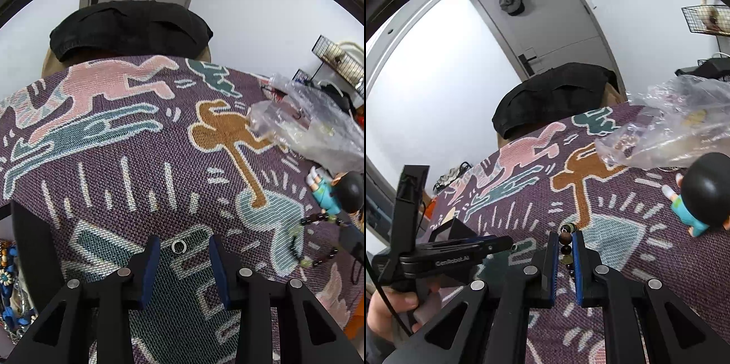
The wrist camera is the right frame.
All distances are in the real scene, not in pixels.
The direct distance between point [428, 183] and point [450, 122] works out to 1048 millimetres.
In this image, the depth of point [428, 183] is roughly 2067 millimetres.
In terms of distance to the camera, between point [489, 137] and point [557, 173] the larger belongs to point [489, 137].
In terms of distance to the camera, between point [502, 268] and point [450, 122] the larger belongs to point [450, 122].
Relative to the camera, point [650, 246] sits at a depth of 151 millimetres.
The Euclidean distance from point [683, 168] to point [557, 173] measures 219 millimetres.
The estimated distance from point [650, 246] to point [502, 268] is 202 millimetres.
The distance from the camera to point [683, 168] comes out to 187 millimetres.
